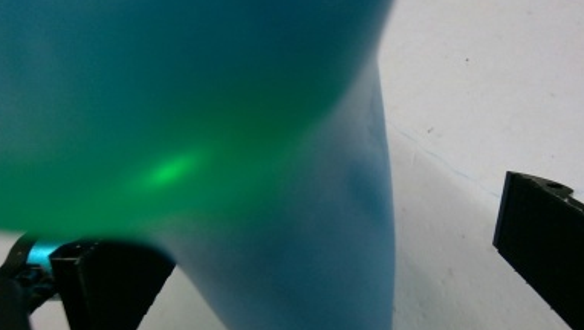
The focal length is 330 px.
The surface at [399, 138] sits 7.8 inches from the camera.
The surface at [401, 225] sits 6.5 inches from the camera.
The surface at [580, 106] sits 7.1 inches from the camera.
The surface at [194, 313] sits 6.3 inches from the camera.
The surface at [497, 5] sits 10.0 inches from the camera.
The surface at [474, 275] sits 5.6 inches from the camera.
